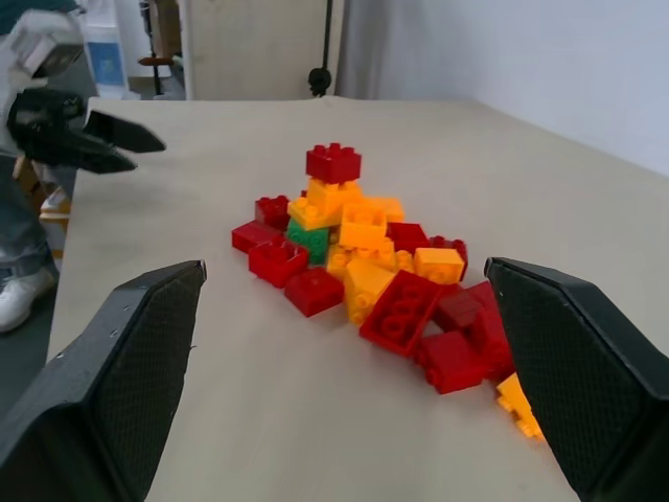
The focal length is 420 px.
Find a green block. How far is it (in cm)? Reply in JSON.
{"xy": [315, 240], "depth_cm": 31.3}
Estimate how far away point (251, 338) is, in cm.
25.3
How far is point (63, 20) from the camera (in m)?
0.32
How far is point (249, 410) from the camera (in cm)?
20.9
